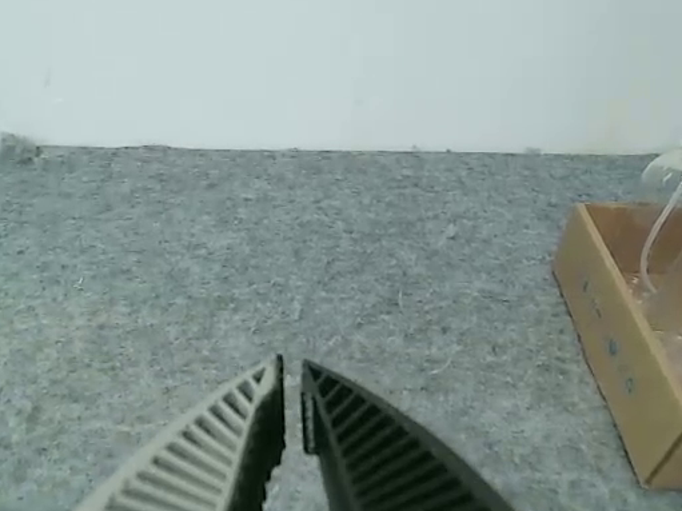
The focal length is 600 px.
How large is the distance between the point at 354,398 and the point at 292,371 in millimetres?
218

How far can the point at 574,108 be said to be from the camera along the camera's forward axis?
523 millimetres

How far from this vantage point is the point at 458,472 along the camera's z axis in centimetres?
9.0

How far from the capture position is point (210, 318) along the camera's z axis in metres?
0.36

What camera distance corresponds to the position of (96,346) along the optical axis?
33.9cm

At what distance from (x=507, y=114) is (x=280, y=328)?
29.7 centimetres

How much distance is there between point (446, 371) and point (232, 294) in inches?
5.48

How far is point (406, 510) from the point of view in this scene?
85 mm

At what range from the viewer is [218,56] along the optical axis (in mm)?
480

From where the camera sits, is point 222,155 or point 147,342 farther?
point 222,155

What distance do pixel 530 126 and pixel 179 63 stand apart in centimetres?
30.0

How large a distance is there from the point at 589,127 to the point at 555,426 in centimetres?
32.1

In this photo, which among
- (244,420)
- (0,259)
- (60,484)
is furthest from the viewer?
(0,259)

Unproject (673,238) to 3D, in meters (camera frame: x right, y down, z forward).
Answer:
(0.201, -0.010, 0.363)

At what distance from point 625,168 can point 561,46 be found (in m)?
0.12

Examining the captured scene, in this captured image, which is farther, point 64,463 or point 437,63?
point 437,63

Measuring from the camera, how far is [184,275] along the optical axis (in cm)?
38.7

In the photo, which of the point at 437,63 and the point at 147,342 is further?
the point at 437,63

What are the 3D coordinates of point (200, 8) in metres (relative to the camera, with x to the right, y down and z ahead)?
(-0.104, -0.184, 0.457)

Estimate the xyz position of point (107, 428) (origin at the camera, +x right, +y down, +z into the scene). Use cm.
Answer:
(-11.5, 8.5, 29.6)

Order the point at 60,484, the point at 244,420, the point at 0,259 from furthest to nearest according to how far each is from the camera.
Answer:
the point at 0,259 → the point at 60,484 → the point at 244,420

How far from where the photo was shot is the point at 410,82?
0.50 meters

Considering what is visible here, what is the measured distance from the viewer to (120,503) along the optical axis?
0.277ft
